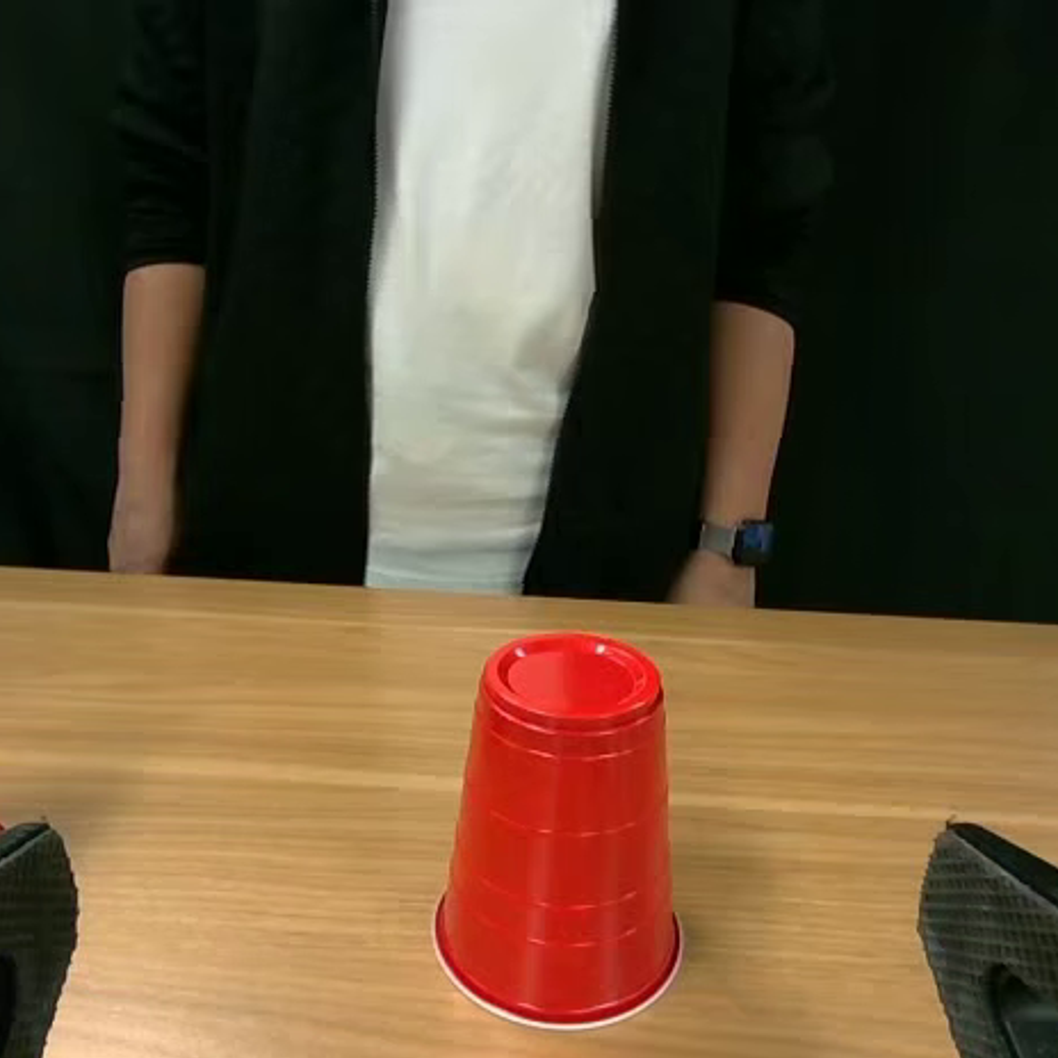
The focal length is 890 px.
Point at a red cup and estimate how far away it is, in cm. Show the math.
Position in the image: (557, 933)
Edge pixels: (558, 635), (558, 1027)
Apparent span = 1027 - 635 = 392 px
True span ≈ 13.6 cm
Depth = focal length * true span / apparent span = 890 * 13.6 / 392 = 30.9 cm
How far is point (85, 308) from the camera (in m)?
0.840
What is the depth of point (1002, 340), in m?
0.832
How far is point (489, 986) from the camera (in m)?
0.311
